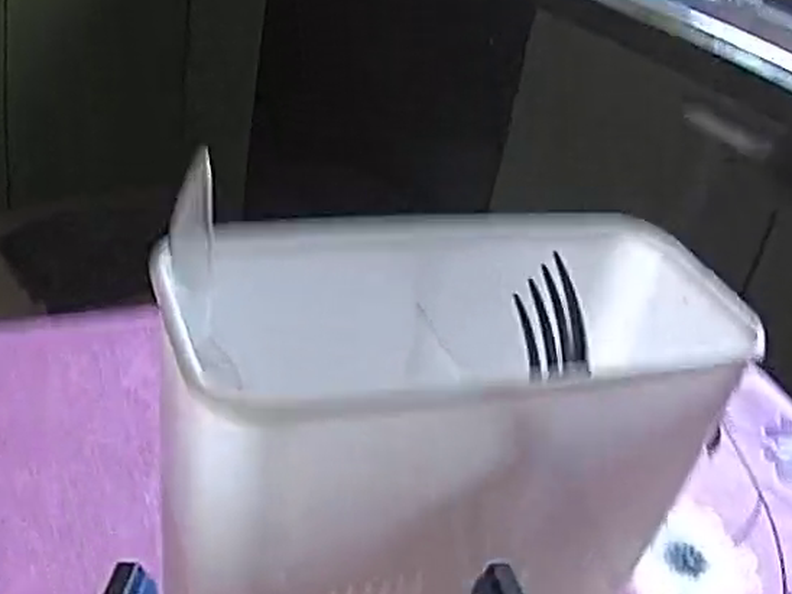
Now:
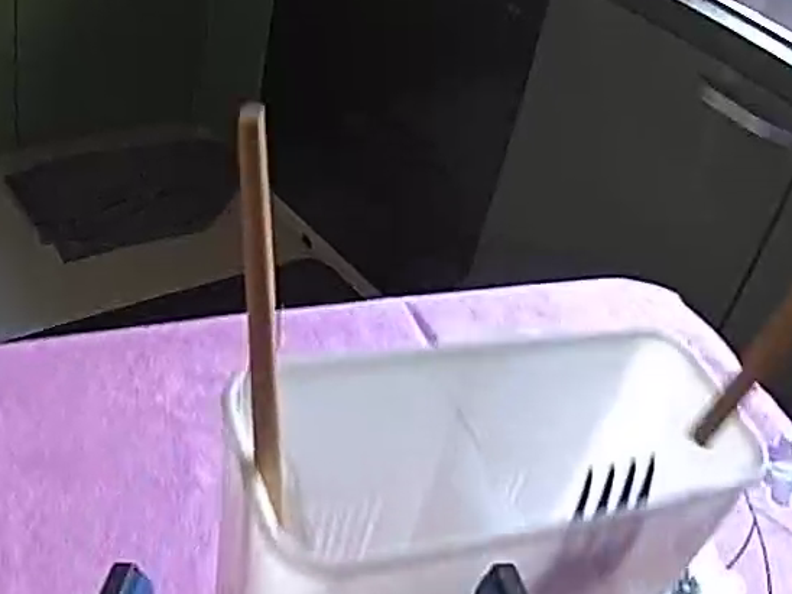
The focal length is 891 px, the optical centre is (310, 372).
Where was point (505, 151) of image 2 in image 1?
[492, 190]
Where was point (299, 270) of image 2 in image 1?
hidden
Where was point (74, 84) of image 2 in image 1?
[63, 146]
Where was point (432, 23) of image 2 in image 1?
[416, 67]
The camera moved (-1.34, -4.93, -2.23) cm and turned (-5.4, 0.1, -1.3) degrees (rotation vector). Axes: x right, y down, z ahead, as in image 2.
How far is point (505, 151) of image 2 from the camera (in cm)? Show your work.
Same point in image 1: (492, 190)
Lens distortion: too large to triangulate
Depth ≈ 120.6 cm
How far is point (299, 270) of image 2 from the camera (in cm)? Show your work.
Same point in image 1: hidden, so can't triangulate
Depth ≈ 168.0 cm
